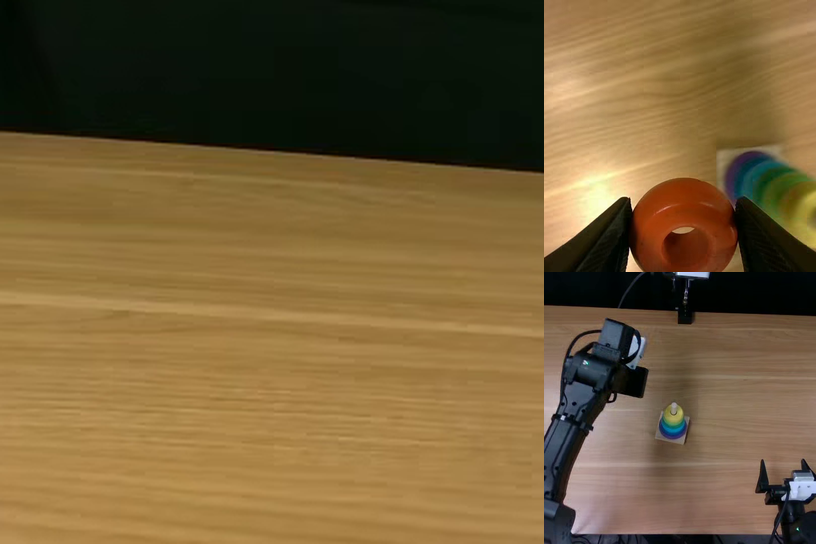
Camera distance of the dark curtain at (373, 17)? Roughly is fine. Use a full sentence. The dark curtain at (373, 17) is at a depth of 26 inches.
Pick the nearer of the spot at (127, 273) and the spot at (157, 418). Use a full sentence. Comparing how far the spot at (127, 273) and the spot at (157, 418) are from the camera, the nearer is the spot at (157, 418).
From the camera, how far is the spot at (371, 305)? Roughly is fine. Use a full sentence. The z-distance from the camera to the spot at (371, 305) is 17 inches.
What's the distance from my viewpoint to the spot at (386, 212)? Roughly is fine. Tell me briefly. The depth of the spot at (386, 212) is 22 inches.
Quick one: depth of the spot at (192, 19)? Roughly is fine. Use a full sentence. From the viewpoint of this photo, the spot at (192, 19) is 26 inches away.
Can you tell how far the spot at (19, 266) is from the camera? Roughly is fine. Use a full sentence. In this image, the depth of the spot at (19, 266) is roughly 17 inches.
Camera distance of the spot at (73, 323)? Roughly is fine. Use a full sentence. The range from the camera to the spot at (73, 323) is 15 inches.
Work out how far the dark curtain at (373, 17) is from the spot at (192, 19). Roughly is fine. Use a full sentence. The actual distance between the dark curtain at (373, 17) and the spot at (192, 19) is close to 6 inches.
